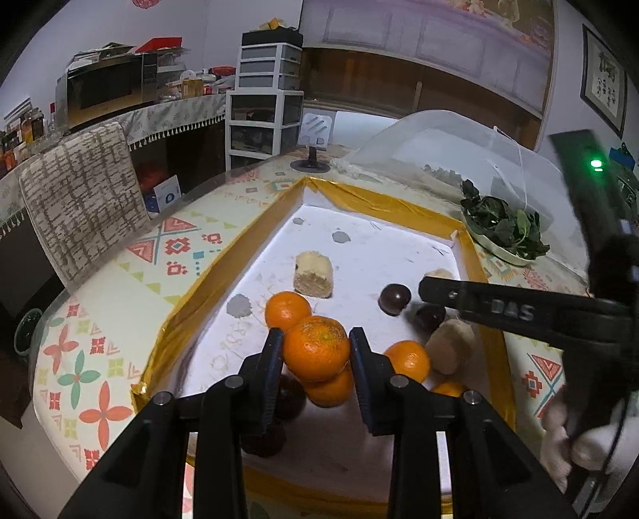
### Tell me the distance between the camera and the tangerine at <316, 346>. Answer in a sentence.
The depth is 4.2 inches.

### Tell me the distance between the camera and the white tray at <352, 224>. Answer in a sentence.
The depth is 12.4 inches.

### Tell me the distance between the camera and pixel <322, 100>. Answer in a sentence.
The depth is 52.7 inches.

### Tell me the distance between the camera and pixel <171, 97>. Answer in a sentence.
The depth is 35.6 inches.

### Tell me the distance between the camera and pixel <122, 181>. Answer in a sentence.
The depth is 22.8 inches.

### Tell me the distance between the camera and pixel <491, 205>. Answer in a sentence.
The depth is 13.0 inches.

### Along the viewing direction, how far away is pixel <228, 158>? Tell me briefly.
56.3 inches.

